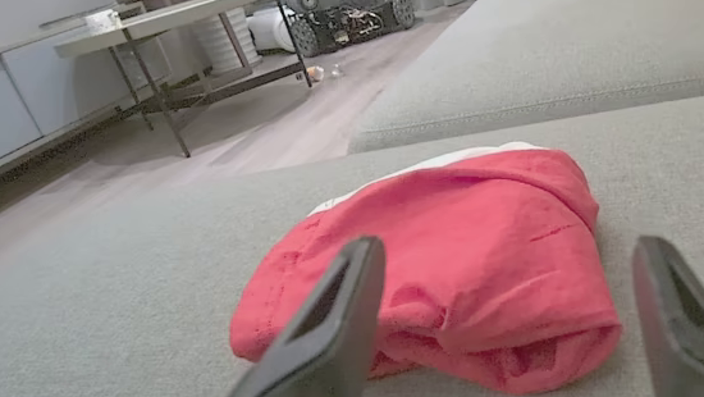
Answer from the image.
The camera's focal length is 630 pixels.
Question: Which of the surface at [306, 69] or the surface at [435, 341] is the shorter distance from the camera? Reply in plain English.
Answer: The surface at [435, 341] is in front.

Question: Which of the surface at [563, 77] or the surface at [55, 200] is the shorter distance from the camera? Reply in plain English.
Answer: The surface at [563, 77] is in front.

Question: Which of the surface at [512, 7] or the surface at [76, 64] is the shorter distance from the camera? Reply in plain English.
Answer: The surface at [512, 7] is in front.

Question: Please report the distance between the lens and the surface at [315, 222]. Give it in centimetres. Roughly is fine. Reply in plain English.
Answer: Roughly 36 centimeters from the viewpoint.

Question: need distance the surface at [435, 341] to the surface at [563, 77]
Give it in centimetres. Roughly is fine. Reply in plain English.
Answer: ~55 centimeters

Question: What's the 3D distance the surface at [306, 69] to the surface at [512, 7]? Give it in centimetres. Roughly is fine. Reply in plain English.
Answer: Roughly 182 centimeters in a straight line.

